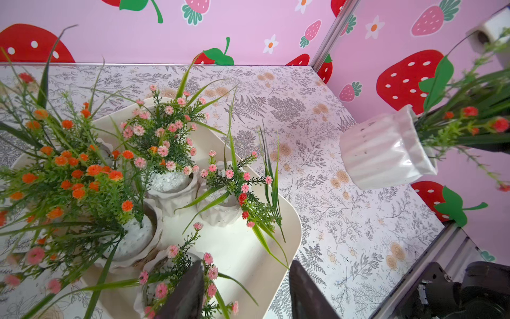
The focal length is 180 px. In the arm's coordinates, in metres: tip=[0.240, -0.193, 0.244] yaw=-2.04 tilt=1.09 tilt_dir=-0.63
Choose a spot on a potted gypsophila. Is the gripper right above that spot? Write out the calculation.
Potted gypsophila: at (392, 148)
Going straight down, the gripper lands at: (206, 285)
Gap right in the picture ≈ 0.176 m
Gap up in the picture ≈ 0.119 m
Picture right, in the arm's axes = (cos(yaw), sin(yaw)) = (cos(-2.04), sin(-2.04)) = (-0.452, -0.892)
Picture up, in the arm's axes = (-sin(yaw), cos(yaw)) = (0.892, -0.452)
Move = gap right × picture right + gap up × picture up = 0.176 × (-0.452, -0.892) + 0.119 × (0.892, -0.452) = (0.027, -0.211) m
Goal = tip + move = (0.240, -0.193) + (0.027, -0.211) = (0.267, -0.404) m
Length of the move = √(0.027² + (-0.211)²) = 0.213 m
Lined up (within 0.02 m)? 0.213 ≥ 0.02, so no
